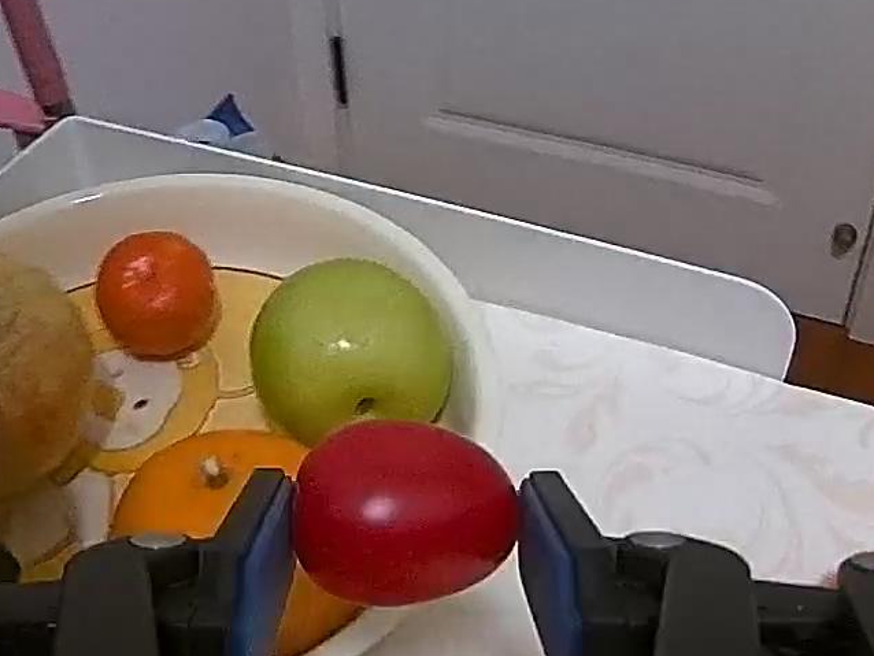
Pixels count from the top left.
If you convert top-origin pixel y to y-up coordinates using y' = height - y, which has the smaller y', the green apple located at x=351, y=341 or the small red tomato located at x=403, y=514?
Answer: The small red tomato.
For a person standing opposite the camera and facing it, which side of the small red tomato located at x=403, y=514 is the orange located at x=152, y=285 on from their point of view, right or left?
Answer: Right.
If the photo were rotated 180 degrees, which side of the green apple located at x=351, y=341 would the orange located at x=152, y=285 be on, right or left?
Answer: Right.
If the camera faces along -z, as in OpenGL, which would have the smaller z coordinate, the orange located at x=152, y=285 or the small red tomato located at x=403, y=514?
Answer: The orange.
